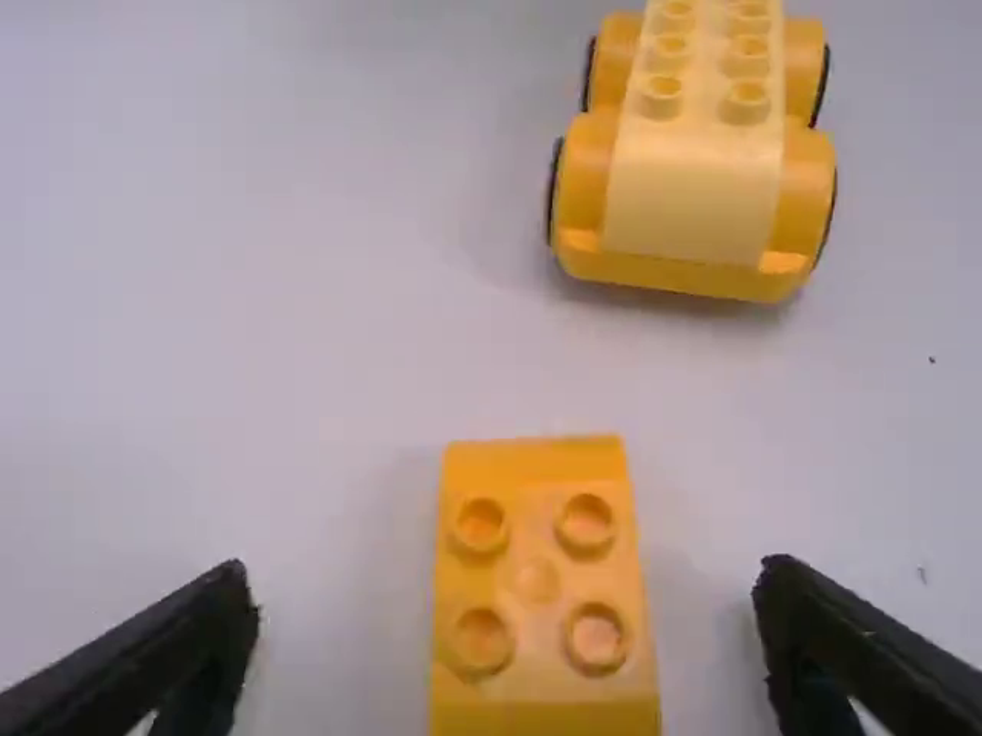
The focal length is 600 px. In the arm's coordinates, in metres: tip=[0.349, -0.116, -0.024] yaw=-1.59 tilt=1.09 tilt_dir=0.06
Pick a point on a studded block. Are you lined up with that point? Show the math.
Studded block: at (537, 583)
Where the gripper would land, going straight down: (507, 591)
Offset right in the picture ≈ 0.005 m
Offset up in the picture ≈ -0.001 m
Picture right, in the arm's axes = (cos(yaw), sin(yaw)) = (cos(-1.59), sin(-1.59)) = (-0.019, -1.000)
Picture up, in the arm's axes = (-sin(yaw), cos(yaw)) = (1.000, -0.019)
Move = offset right × picture right + offset up × picture up = 0.005 × (-0.019, -1.000) + (-0.001) × (1.000, -0.019) = (-0.001, -0.005) m
New position = tip + move = (0.349, -0.116) + (-0.001, -0.005) = (0.348, -0.121) m
Distance to move = √((-0.001)² + (-0.005)²) = 0.005 m
Lined up (within 0.02 m)? 0.005 < 0.02, so yes
